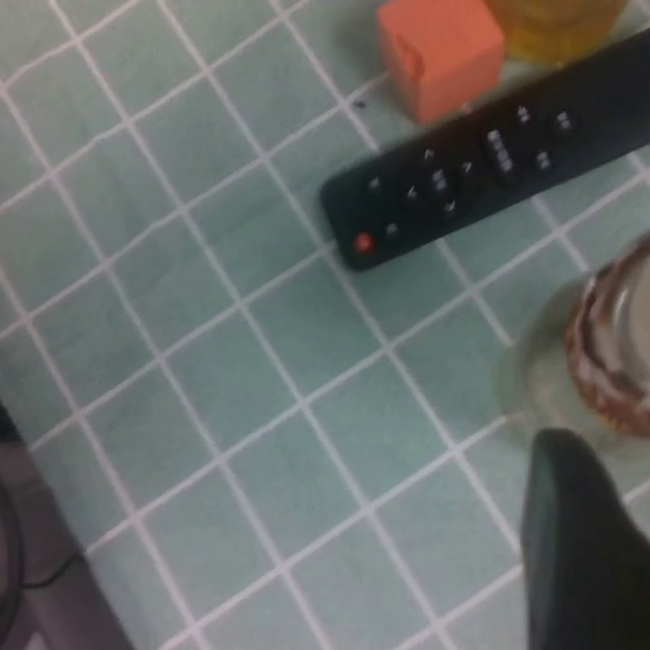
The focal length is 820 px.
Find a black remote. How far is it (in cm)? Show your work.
Location: (641, 88)
Endpoints: (495, 101), (538, 192)
Size in the image = √((538 − 495)² + (192 − 101)²) = 101 px
Physical size ≈ 4.2 cm
Depth = focal length × physical size / size in the image = 820 × 4.2 / 101 = 34.1 cm
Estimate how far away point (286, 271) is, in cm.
34.6
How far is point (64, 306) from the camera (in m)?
0.355
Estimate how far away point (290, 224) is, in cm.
35.0
